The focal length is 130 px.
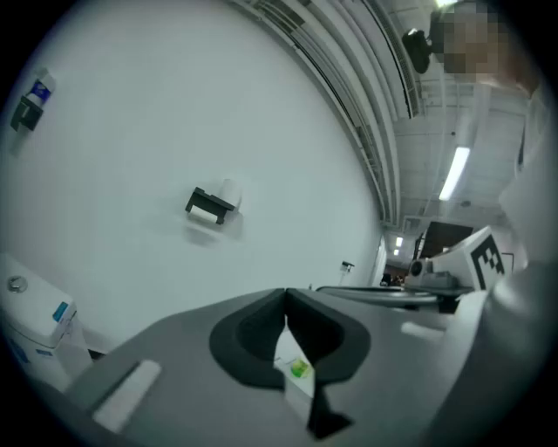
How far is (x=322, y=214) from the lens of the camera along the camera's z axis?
3.628 feet

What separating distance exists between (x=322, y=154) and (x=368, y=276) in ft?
11.47

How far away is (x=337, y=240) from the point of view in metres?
1.39

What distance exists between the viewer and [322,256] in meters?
1.20

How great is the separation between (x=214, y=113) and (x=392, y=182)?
2.58 m

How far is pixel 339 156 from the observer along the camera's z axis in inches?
48.03

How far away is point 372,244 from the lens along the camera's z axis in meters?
2.70

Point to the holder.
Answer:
(207, 207)

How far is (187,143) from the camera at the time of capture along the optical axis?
17.11 inches

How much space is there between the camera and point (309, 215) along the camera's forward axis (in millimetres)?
992

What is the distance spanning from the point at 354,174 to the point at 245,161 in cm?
148.3

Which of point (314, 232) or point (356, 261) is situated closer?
point (314, 232)

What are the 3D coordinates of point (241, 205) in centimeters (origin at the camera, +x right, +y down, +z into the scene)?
(-19.6, -8.7, 63.7)

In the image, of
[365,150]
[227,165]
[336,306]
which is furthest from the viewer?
[365,150]

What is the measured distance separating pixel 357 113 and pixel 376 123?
0.23 metres

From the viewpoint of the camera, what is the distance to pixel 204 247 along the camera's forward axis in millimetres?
546

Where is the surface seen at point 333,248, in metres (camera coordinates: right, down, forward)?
(0.568, 0.271, 1.339)

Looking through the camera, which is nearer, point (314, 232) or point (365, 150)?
point (314, 232)
